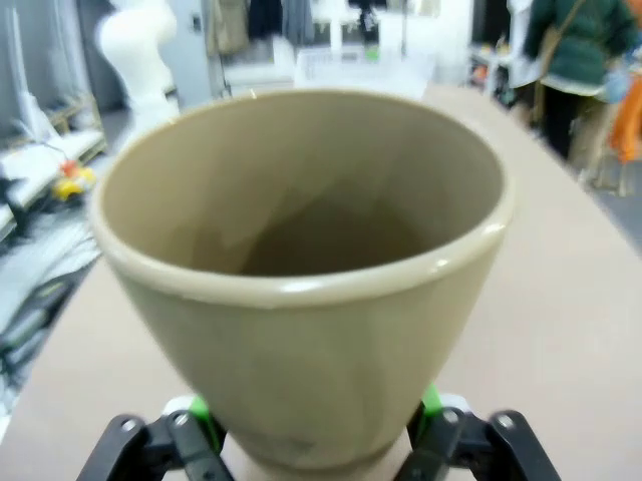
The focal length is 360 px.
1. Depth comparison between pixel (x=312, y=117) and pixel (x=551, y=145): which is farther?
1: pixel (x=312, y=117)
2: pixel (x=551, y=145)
2: pixel (x=551, y=145)
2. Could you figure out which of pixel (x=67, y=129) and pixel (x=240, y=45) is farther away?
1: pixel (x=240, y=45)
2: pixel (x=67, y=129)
1: pixel (x=240, y=45)
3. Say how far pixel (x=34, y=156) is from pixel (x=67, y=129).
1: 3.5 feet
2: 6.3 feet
2: 6.3 feet
